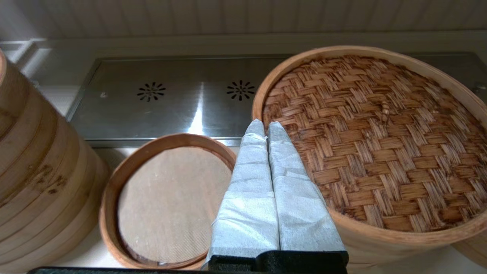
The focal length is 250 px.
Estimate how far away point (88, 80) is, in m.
0.760
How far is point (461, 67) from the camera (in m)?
0.687
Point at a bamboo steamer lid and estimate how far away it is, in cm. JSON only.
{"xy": [382, 120], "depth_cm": 27.9}
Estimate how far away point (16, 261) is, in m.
0.409
